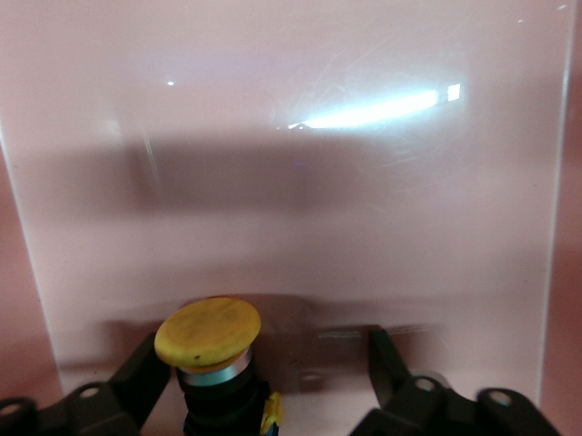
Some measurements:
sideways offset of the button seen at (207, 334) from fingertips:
left 2 centimeters
